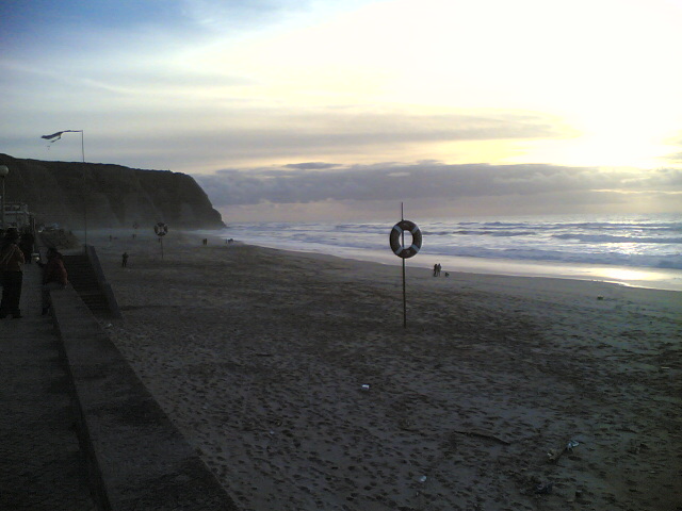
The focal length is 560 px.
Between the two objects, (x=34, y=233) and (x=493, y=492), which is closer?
(x=493, y=492)

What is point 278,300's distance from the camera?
45.9 feet

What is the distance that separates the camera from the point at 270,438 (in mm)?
5113

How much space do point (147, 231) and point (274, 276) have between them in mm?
51024

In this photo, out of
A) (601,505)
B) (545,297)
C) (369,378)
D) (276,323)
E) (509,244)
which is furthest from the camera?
(509,244)

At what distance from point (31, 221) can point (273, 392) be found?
2175 cm

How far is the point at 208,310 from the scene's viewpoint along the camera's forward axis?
12.3 meters

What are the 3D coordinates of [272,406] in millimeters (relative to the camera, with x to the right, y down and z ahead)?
(-739, 1622, 6051)

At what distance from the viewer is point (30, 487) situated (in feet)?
11.7

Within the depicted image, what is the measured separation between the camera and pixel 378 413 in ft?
19.5

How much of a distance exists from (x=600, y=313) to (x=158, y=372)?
9.35 meters

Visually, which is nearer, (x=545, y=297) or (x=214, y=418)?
(x=214, y=418)

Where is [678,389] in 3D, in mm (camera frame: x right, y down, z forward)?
(4138, 1641, 6902)

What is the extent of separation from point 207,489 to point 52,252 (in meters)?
9.61

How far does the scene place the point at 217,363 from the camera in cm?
776

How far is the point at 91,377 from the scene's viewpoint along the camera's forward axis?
15.8 feet

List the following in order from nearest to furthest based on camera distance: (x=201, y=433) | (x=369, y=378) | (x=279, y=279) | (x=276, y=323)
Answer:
(x=201, y=433)
(x=369, y=378)
(x=276, y=323)
(x=279, y=279)

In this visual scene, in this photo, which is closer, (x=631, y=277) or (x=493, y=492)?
(x=493, y=492)

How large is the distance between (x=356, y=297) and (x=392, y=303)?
1.47 meters

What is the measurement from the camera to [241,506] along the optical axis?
3.80 m

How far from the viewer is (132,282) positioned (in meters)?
16.8

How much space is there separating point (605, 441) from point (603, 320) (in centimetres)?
648

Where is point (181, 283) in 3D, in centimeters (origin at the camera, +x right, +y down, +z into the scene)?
(-482, 85, 1702)
